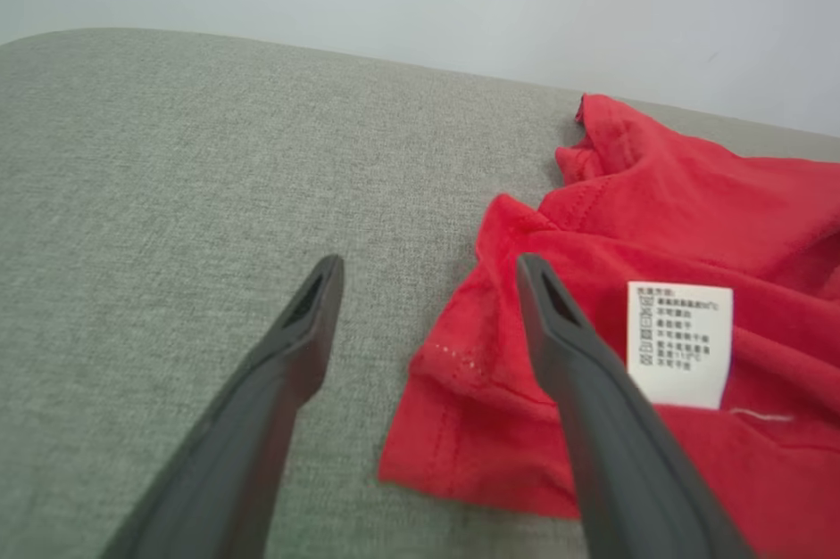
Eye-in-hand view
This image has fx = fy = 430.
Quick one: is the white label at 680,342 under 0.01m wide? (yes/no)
no

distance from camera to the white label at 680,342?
0.111m

